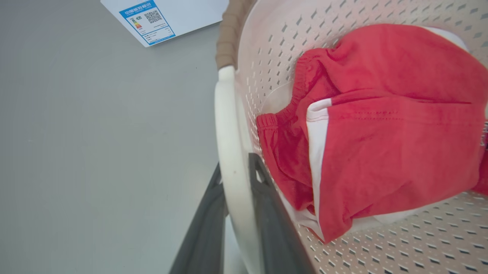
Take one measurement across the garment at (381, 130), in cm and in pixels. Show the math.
True size ≈ 16.6 cm
Endpoints: (346, 35), (410, 209)
Size in pixels = √((410 − 346)² + (209 − 35)²) = 185 px
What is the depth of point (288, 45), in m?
0.17
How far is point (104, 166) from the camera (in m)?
0.45
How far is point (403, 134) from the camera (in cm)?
13.8
